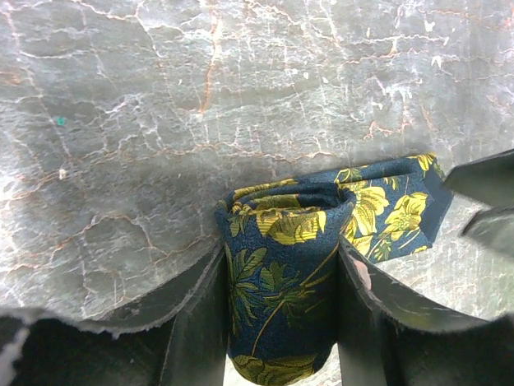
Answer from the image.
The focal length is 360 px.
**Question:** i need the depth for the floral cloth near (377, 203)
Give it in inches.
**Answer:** Around 8.2 inches.

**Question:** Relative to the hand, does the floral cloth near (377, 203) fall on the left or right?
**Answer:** Right.

